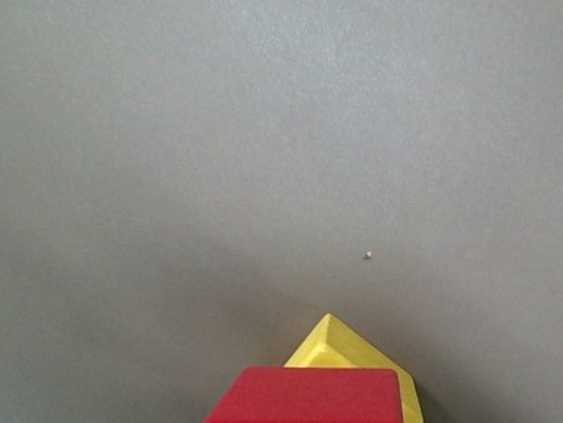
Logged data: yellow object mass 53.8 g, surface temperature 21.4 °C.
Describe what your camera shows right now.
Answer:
I see a mostly empty, plain grey surface with a soft shadow across its lower part. At the bottom edge, a red flat-topped object partly covers a yellow angular one. A tiny speck lies on the surface a little above them.
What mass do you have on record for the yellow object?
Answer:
53.8 g
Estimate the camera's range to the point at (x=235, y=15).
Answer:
Roughly 250 mm from the viewpoint.
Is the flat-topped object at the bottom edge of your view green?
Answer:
No, the flat-topped object at the bottom edge is red.
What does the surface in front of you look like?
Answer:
It is a smooth, plain grey surface.
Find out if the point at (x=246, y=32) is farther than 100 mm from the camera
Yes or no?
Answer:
yes
